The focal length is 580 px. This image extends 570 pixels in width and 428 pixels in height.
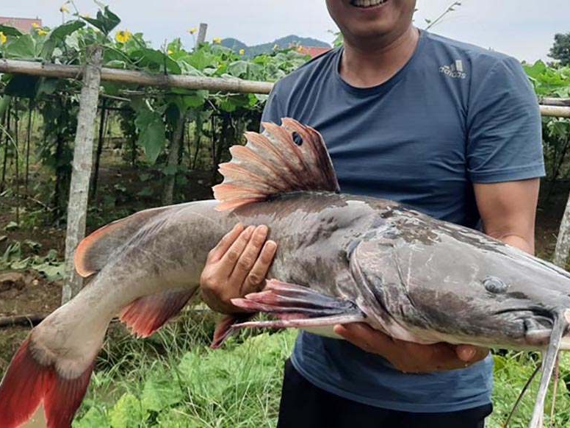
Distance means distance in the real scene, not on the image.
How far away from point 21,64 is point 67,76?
0.92ft

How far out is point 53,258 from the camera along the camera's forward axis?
522 centimetres

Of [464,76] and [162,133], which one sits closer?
[464,76]

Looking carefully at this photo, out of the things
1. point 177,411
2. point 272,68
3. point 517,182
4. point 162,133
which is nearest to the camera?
point 517,182

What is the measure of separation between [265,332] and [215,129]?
4094 mm

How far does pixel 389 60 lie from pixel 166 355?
3.17 metres

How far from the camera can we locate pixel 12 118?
24.7 ft

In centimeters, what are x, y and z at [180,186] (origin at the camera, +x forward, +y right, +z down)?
(671, -122, -32)

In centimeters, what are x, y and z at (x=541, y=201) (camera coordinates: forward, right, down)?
(836, 364, -17)

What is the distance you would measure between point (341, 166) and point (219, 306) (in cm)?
46

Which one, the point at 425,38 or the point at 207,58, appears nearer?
the point at 425,38

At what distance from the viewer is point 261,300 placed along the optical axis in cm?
109

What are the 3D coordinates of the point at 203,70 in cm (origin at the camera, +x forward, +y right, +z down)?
(493, -69, -123)

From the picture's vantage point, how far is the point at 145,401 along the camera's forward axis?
3.06 m

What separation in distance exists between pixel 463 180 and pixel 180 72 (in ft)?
9.86

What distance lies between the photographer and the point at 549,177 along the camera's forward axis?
886cm

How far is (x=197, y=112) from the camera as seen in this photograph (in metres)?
5.08

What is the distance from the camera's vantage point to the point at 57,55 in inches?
149

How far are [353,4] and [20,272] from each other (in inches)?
173

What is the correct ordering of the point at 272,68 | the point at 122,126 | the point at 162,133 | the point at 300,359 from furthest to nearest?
the point at 122,126 > the point at 272,68 > the point at 162,133 > the point at 300,359

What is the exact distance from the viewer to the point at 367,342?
3.67ft

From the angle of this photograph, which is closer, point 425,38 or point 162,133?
point 425,38

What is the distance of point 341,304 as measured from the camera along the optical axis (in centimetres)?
107
